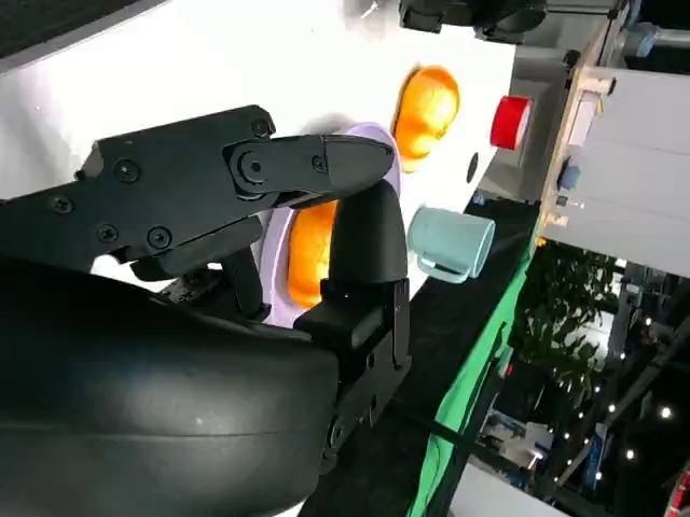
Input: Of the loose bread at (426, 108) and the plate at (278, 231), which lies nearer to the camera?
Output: plate
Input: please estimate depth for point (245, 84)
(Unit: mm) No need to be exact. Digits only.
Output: 237
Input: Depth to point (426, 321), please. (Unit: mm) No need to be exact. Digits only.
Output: 1007
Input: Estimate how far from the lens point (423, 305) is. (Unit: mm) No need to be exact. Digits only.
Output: 1030
